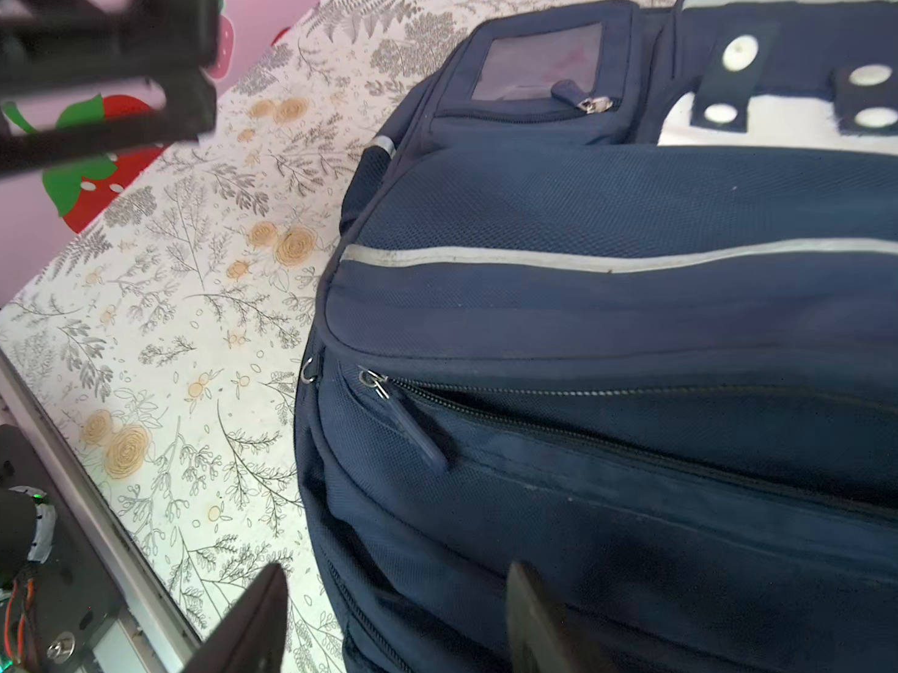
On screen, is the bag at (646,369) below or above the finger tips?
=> Above.
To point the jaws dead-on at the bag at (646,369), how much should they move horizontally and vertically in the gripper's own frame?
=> Right: 0.069 m, then up: 0.034 m.
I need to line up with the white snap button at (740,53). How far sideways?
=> Right: 0.192 m.
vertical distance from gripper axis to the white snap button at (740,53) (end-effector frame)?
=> Up: 0.124 m.
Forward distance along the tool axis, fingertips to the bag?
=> Around 0.035 m.
